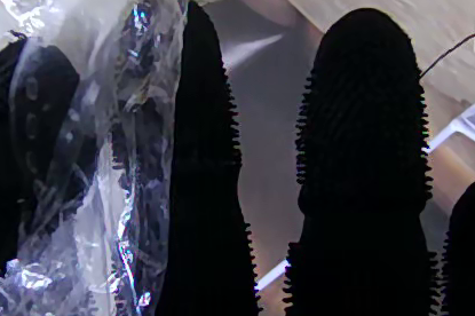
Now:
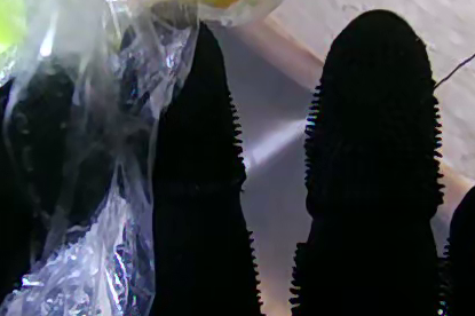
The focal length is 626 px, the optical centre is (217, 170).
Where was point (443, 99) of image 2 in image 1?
hidden
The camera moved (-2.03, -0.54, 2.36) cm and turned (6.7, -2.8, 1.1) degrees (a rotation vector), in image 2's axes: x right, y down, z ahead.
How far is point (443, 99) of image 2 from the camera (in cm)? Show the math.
Match in image 1: hidden, so can't triangulate
Depth by eye ≈ 39.6 cm
